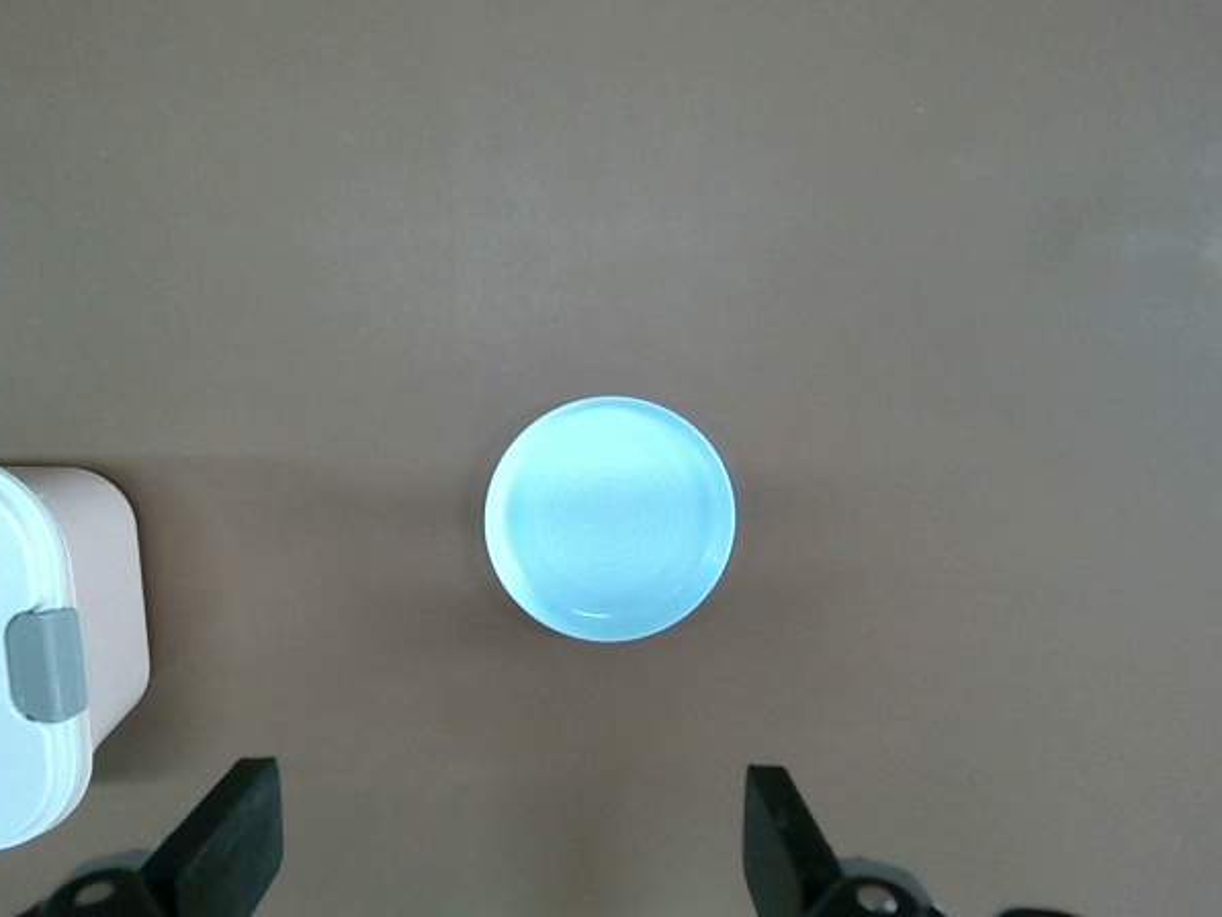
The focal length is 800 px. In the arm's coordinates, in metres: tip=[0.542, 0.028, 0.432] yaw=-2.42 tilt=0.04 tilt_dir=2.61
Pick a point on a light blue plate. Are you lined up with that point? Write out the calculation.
Light blue plate: pixel (611, 502)
Going straight down, the gripper lands at: (544, 485)
Error right in the picture ≈ 0.049 m
Error up in the picture ≈ -0.012 m
Picture right, in the arm's axes = (cos(yaw), sin(yaw)) = (cos(-2.42), sin(-2.42)) = (-0.751, -0.661)
Picture up, in the arm's axes = (-sin(yaw), cos(yaw)) = (0.661, -0.751)
Move = error right × picture right + error up × picture up = 0.049 × (-0.751, -0.661) + (-0.012) × (0.661, -0.751) = (-0.045, -0.023) m
Target = tip + move = (0.542, 0.028) + (-0.045, -0.023) = (0.497, 0.005) m
Length of the move = √((-0.045)² + (-0.023)²) = 0.051 m
Lined up (within 0.02 m)? 0.051 ≥ 0.02, so no
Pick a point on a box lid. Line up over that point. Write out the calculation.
Box lid: pixel (1, 721)
Going straight down, the gripper lands at: (544, 485)
Error right in the picture ≈ -0.314 m
Error up in the picture ≈ -0.111 m
Picture right, in the arm's axes = (cos(yaw), sin(yaw)) = (cos(-2.42), sin(-2.42)) = (-0.751, -0.661)
Picture up, in the arm's axes = (-sin(yaw), cos(yaw)) = (0.661, -0.751)
Move = error right × picture right + error up × picture up = -0.314 × (-0.751, -0.661) + (-0.111) × (0.661, -0.751) = (0.162, 0.291) m
Target = tip + move = (0.542, 0.028) + (0.162, 0.291) = (0.704, 0.319) m
Length of the move = √(0.162² + 0.291²) = 0.333 m
Lined up already (within 0.02 m)? 0.333 ≥ 0.02, so no
